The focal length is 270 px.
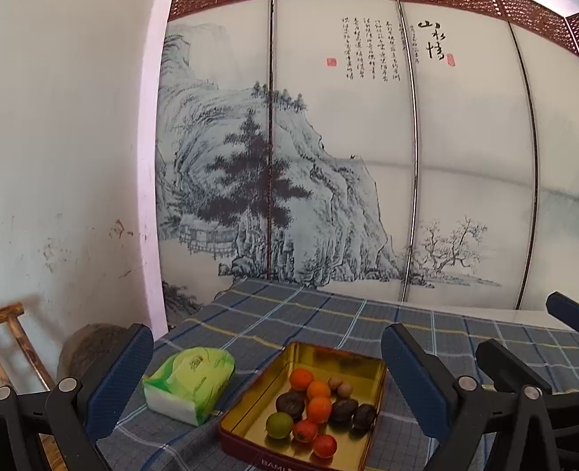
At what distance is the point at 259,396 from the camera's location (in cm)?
35.9

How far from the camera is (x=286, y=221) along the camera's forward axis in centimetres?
93.4

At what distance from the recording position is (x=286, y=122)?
87.3cm

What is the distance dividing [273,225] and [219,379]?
65.1 centimetres

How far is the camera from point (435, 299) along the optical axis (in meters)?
0.854

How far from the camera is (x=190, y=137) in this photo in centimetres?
94.5

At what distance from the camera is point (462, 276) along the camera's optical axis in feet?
2.667

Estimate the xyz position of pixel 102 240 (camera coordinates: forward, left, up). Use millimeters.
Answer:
(860, 711, -11)

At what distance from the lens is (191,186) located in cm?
97.8

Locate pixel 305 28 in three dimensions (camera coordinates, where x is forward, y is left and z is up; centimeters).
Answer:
(79.4, -7.6, 76.5)

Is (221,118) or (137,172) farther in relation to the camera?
(137,172)

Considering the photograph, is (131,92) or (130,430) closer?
(130,430)

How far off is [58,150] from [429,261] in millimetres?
1319

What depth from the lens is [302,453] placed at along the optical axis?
259 millimetres

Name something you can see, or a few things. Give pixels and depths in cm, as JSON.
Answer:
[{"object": "fruits", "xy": [320, 408], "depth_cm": 30.8}, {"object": "worktop", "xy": [313, 313], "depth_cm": 68.6}, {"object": "tin", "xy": [291, 468], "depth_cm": 21.1}]

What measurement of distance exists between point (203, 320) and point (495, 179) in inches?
39.93

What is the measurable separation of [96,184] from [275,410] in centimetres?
95.3

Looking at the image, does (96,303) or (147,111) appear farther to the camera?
(147,111)
